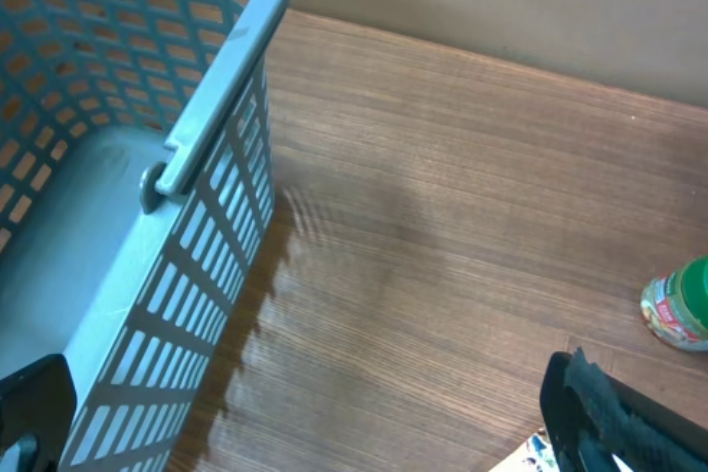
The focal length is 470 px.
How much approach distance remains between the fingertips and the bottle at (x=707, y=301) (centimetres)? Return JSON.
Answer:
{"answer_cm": 20.0}
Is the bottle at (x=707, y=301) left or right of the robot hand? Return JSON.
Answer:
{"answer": "right"}
